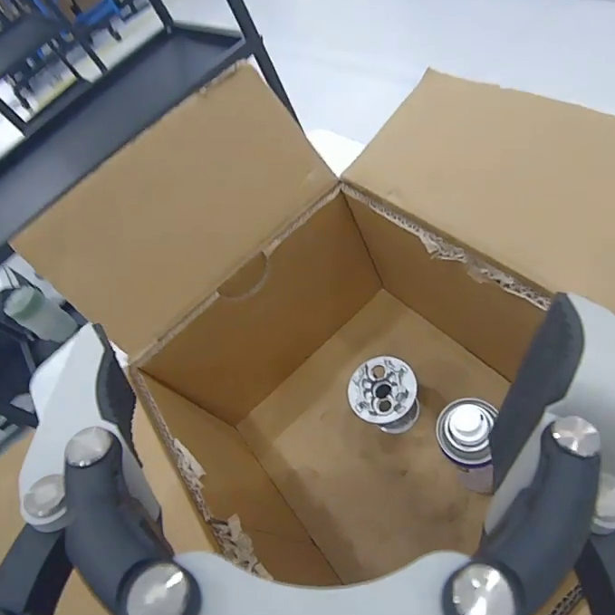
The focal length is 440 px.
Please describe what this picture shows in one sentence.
A two-fingered gripper is positioned above an open cardboard box that contains a silver spool-like metal object and a small can with a white top.
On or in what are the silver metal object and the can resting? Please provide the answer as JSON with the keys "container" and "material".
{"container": "open box", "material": "cardboard"}
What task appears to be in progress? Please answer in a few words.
Picking objects from, or placing them into, a box.
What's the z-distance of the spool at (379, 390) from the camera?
Roughly 373 mm
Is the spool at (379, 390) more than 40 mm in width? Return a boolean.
True
